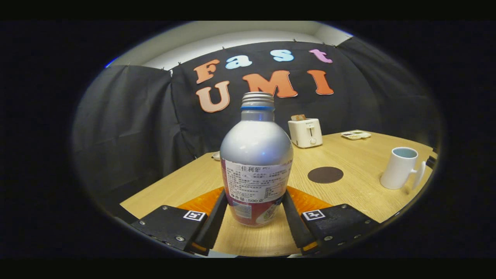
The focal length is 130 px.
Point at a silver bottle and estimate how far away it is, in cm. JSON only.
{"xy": [255, 162], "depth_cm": 9.1}
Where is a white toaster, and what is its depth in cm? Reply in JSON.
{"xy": [305, 133], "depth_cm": 57.1}
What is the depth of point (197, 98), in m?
1.004
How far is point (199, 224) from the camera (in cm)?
6.3
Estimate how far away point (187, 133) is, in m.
1.074
